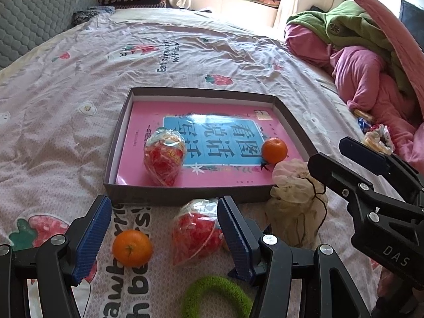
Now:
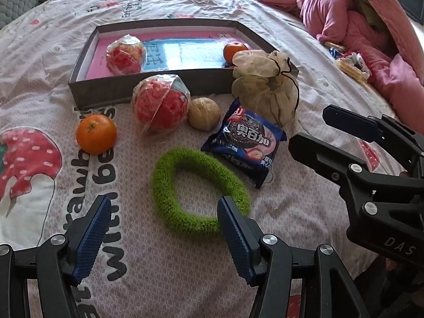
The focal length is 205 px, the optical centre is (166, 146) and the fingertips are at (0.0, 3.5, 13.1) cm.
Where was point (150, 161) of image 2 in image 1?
[180, 280]
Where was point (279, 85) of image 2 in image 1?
[310, 206]
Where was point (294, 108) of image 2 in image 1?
[318, 226]
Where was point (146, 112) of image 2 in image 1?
[185, 249]
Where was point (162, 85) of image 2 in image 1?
[204, 226]
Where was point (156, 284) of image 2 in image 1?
out of view
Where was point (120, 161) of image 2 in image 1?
[154, 275]
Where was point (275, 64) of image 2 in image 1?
[312, 188]
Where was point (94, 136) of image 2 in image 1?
[132, 257]
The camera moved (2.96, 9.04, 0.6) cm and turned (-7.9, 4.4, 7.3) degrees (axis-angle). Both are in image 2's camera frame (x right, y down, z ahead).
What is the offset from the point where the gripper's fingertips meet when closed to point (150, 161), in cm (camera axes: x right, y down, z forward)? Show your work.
Same point in image 1: (180, 280)
Lens distortion: too large to triangulate
Depth ≈ 17.9 cm
Right of the camera = (x − centre x) × depth ÷ focal length = (150 − 166) × 17.9 ÷ 205 = -1.4 cm
Down from the camera = (y − centre y) × depth ÷ focal length = (161 − 146) × 17.9 ÷ 205 = 1.3 cm
From the fingertips = (right, down, depth) − fingertips = (-1.4, 1.3, 17.9) − (0.0, 3.5, 13.1) = (-1.4, -2.2, 4.8) cm
Between the fingers? no
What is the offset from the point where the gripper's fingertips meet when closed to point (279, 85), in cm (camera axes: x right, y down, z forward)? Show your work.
Same point in image 1: (310, 206)
Lens distortion: too large to triangulate
Depth ≈ 19.5 cm
Right of the camera ≈ 12.6 cm
Down from the camera ≈ -6.7 cm
From the fingertips = (right, down, depth) − fingertips = (12.6, -6.7, 19.5) − (0.0, 3.5, 13.1) = (12.6, -10.2, 6.4) cm
Between the fingers? no
